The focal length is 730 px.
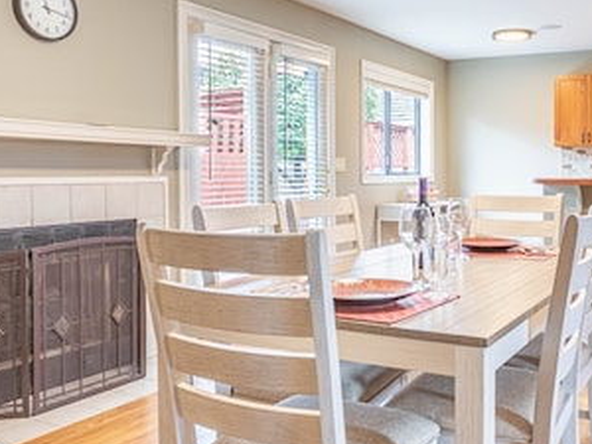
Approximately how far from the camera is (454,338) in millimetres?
1380

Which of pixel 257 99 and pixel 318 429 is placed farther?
pixel 257 99

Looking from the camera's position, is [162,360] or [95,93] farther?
[95,93]

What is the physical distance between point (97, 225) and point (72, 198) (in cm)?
19

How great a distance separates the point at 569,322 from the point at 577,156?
19.5 ft

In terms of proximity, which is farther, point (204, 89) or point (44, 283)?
point (204, 89)

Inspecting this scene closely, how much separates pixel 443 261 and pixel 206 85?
2532 mm

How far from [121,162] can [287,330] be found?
9.05ft

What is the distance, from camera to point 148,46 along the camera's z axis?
4.00 meters

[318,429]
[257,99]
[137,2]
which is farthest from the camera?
[257,99]

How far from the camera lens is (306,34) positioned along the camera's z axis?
523 centimetres

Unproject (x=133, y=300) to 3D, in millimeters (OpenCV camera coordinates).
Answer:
(-813, 406, 3777)

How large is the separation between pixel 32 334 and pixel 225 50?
83.0 inches

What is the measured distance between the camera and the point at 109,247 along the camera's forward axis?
364 centimetres

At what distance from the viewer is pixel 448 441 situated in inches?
76.4

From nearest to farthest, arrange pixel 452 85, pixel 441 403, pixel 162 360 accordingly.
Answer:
1. pixel 162 360
2. pixel 441 403
3. pixel 452 85

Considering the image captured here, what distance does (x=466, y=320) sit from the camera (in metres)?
1.51

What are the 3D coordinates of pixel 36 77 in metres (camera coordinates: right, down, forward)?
(-1.14, -0.63, 3.46)

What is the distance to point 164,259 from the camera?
1407mm

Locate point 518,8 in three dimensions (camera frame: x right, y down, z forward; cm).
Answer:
(160, -152, 530)

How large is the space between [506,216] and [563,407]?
4.68 metres

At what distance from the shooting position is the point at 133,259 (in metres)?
3.74

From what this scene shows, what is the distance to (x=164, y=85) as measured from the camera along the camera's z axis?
4089 mm
